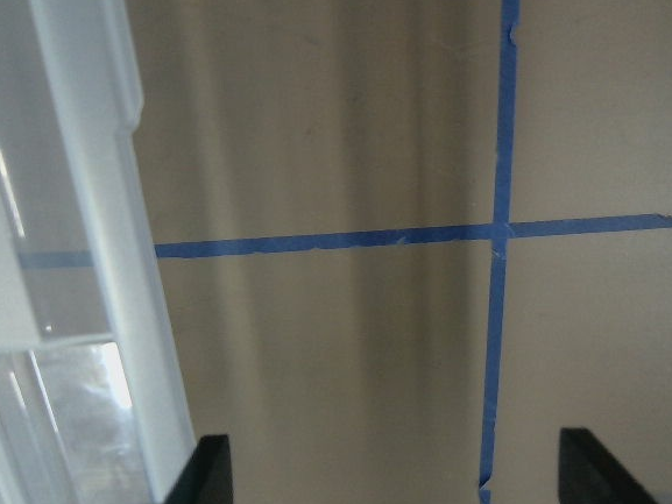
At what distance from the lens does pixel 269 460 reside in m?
0.38

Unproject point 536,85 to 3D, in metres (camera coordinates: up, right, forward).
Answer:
(0.094, 0.113, 0.301)

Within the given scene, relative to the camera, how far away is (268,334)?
1.136 ft

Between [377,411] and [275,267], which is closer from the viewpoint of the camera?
[275,267]

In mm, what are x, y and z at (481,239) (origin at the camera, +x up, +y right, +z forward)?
(8, 90, 332)

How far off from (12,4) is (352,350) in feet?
0.88

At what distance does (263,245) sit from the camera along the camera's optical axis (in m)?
0.33

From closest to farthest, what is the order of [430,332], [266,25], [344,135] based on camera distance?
[266,25] < [344,135] < [430,332]

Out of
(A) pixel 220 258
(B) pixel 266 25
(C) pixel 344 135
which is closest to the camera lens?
(B) pixel 266 25

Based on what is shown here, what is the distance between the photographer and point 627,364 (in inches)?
14.55

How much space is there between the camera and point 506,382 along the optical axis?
0.37 m

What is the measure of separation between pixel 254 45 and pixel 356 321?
0.17 meters

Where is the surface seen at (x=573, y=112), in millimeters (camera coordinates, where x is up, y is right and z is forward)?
(81, 137, 308)

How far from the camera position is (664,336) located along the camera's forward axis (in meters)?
0.36

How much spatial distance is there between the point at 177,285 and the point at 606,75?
0.28 meters

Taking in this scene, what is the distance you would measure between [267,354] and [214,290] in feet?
0.18

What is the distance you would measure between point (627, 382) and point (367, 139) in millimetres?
252

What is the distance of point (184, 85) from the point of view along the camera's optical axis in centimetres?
29.2

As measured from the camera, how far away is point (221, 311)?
0.34 metres

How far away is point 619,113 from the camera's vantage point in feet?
1.01

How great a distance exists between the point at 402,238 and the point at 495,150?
75 mm

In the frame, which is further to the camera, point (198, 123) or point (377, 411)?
point (377, 411)

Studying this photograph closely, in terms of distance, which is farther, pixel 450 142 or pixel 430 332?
pixel 430 332
